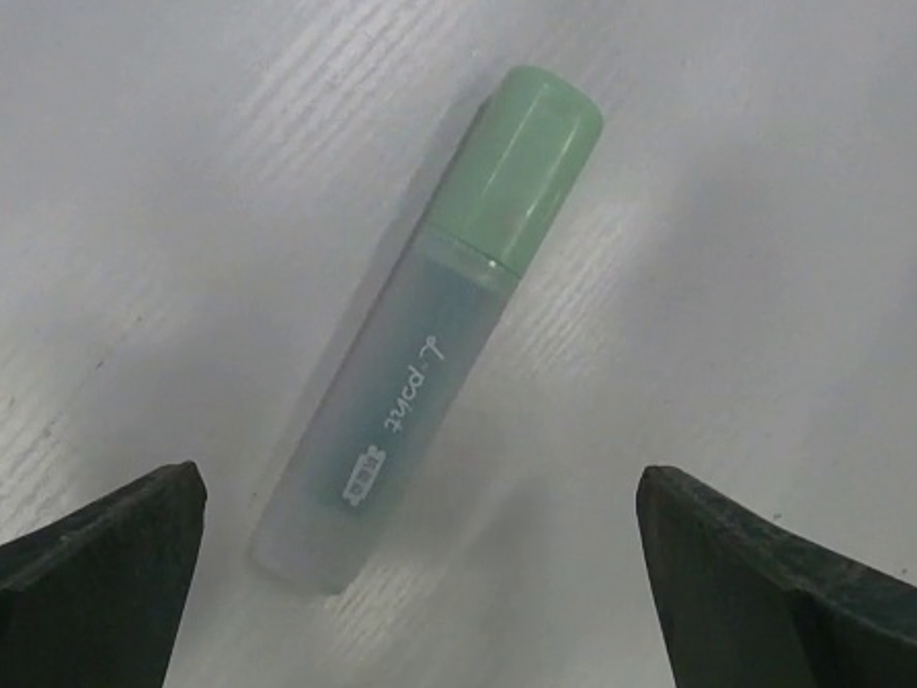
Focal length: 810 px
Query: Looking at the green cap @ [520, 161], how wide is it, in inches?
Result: 0.9 in.
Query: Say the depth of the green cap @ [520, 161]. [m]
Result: 0.163 m.
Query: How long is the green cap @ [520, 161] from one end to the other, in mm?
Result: 38 mm.
